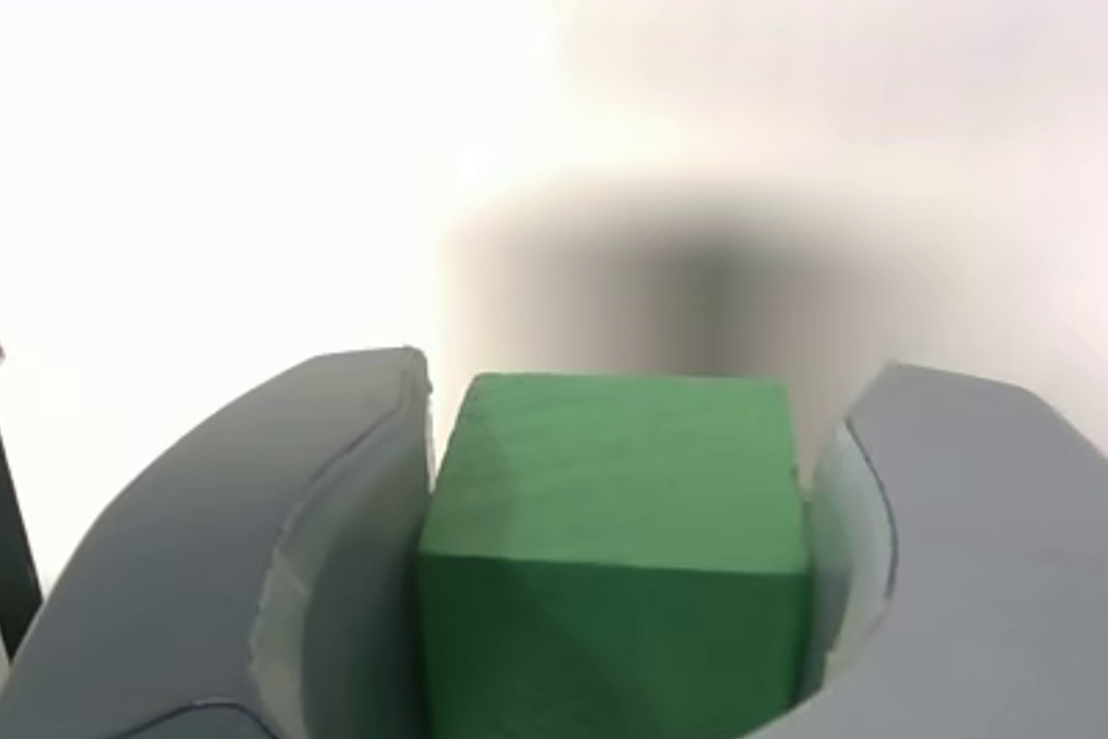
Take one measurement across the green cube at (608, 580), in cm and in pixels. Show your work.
Physical span ≈ 3.7 cm
Opposite edges: (417, 580), (808, 580)
Span in the image = 808 − 417 = 391 px
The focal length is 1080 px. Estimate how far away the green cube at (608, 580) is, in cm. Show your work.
Depth = focal length × physical span ÷ span in the image = 1080 × 3.7 ÷ 391 = 10.2 cm
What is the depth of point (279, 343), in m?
0.293
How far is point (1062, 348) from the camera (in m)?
0.259
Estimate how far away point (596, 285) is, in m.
0.270
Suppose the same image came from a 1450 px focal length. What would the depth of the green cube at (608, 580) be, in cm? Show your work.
Depth = focal length × physical span ÷ span in the image = 1450 × 3.7 ÷ 391 = 13.7 cm
